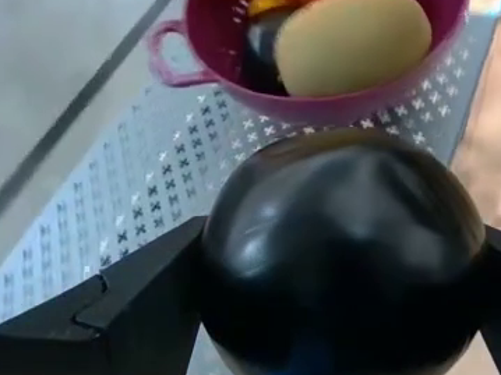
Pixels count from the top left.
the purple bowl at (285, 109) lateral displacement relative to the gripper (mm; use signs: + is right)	-15
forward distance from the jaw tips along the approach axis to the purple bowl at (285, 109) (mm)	106
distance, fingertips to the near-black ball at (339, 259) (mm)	36
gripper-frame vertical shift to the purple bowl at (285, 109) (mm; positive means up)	6
